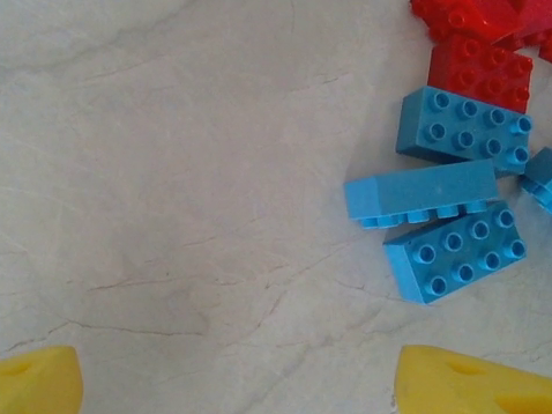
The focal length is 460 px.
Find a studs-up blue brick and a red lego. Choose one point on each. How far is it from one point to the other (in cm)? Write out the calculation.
Studs-up blue brick: pixel (438, 259), depth ~ 21.7 cm
Red lego: pixel (476, 69), depth ~ 23.3 cm
Difference across the image ~ 10.0 cm
Depth difference = 23.3 - 21.7 = 1.6 cm
Total distance = sqrt(difference across the image**2 + depth difference**2) = sqrt(10.0**2 + 1.6**2) = 10.1 cm
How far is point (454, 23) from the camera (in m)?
0.231
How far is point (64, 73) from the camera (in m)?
0.211
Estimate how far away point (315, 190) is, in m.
0.230
